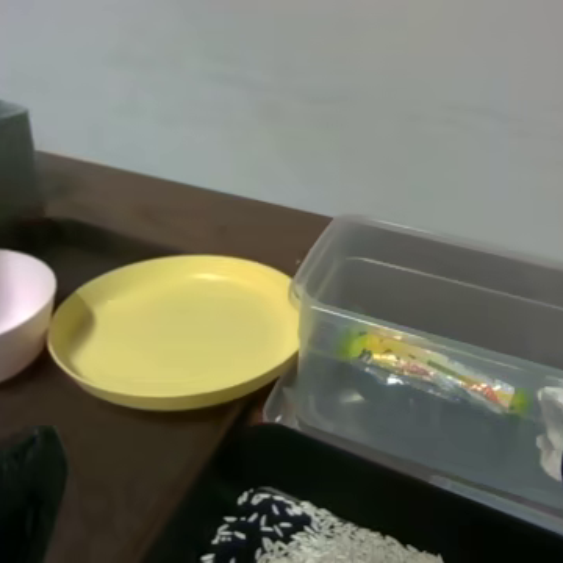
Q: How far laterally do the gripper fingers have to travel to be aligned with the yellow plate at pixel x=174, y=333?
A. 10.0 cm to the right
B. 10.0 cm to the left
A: B
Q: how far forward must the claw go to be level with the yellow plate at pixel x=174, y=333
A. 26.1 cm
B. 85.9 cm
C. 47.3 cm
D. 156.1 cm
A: A
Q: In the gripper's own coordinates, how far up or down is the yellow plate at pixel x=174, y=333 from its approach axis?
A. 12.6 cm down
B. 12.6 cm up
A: A
